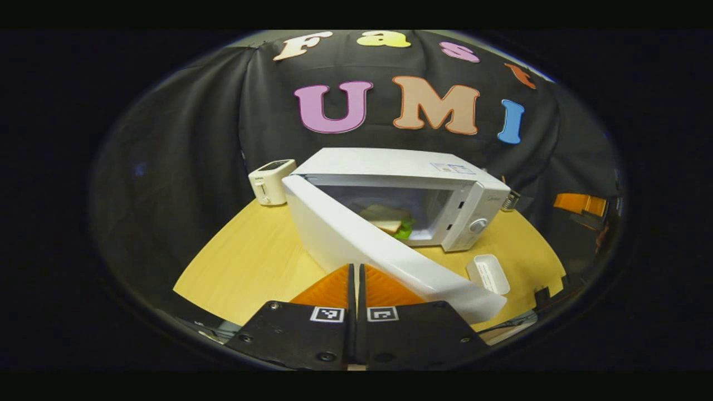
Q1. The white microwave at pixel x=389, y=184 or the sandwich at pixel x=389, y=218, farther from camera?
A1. The sandwich sits farther back.

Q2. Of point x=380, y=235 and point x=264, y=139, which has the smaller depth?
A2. Point x=380, y=235.

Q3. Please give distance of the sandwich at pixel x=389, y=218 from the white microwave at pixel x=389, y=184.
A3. 5.2 in

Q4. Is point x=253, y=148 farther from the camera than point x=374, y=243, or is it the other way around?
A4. Point x=253, y=148, I'd say.

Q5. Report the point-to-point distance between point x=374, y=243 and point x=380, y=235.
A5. 0.5 in

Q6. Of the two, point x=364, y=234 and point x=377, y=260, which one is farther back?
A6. It would be point x=364, y=234.

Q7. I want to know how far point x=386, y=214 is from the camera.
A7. Roughly 15.7 in.

